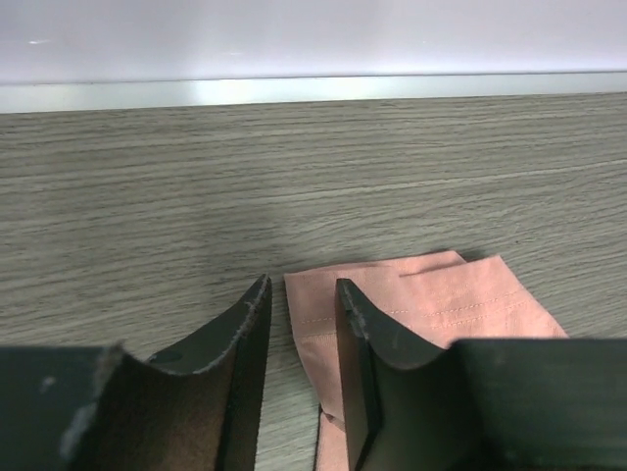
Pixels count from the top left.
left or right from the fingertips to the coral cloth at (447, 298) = Right
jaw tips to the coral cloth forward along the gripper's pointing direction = 8 millimetres
